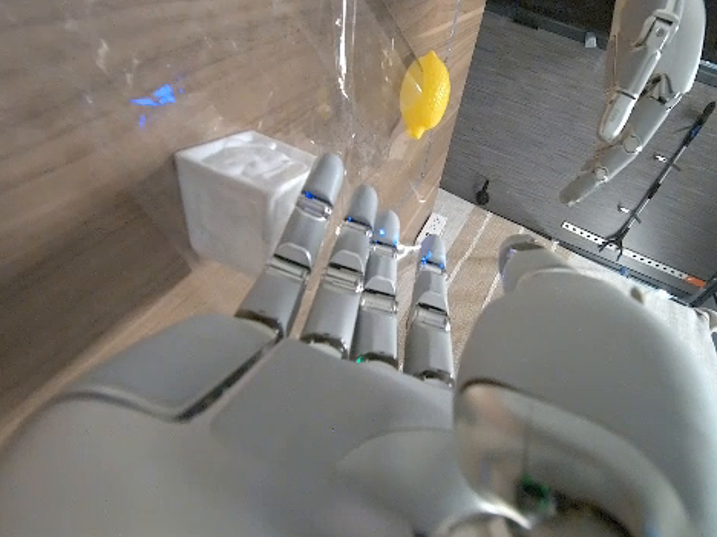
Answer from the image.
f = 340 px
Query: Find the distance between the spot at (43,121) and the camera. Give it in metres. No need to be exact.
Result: roughly 0.13 metres
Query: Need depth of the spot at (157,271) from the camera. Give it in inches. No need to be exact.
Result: roughly 8 inches
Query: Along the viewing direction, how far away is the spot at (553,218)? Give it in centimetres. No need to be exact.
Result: roughly 208 centimetres
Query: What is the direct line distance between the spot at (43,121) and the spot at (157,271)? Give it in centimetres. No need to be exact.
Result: roughly 8 centimetres
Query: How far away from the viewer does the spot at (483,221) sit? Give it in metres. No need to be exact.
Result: roughly 1.08 metres
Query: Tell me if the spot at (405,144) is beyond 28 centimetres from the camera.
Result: yes
